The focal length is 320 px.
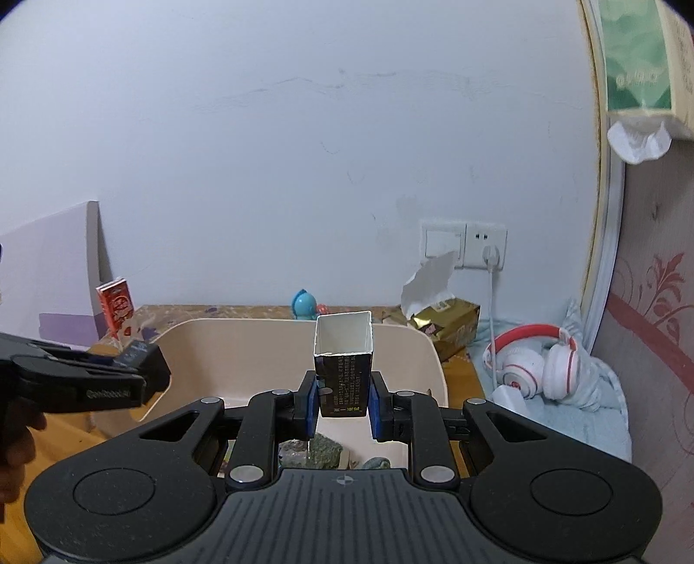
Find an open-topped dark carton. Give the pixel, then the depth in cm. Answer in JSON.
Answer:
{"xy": [345, 360], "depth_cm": 11.5}

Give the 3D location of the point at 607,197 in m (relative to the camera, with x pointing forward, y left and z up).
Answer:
(0.478, -0.551, 0.225)

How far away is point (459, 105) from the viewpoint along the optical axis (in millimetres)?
486

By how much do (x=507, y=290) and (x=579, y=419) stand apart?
314mm

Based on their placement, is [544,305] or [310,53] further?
[544,305]

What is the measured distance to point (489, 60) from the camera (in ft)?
1.43

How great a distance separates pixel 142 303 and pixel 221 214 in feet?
1.17

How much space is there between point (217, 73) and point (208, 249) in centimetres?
38.6

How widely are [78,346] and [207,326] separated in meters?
0.68

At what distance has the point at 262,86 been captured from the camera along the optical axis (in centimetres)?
50.7

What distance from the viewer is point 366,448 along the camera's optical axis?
32.9 centimetres

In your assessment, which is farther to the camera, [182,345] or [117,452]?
[182,345]

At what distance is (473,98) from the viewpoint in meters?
0.48

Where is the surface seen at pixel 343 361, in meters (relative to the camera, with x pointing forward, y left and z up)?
(0.115, 0.000, -0.020)

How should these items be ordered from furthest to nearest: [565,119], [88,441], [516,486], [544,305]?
[544,305]
[565,119]
[88,441]
[516,486]

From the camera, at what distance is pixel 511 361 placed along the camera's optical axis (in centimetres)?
47.4

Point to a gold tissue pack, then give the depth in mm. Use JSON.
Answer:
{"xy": [446, 321], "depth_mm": 456}

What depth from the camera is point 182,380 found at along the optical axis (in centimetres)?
36.0

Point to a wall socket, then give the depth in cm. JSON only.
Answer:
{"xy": [483, 249], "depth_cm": 59.1}

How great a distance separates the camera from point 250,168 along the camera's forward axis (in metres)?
0.58
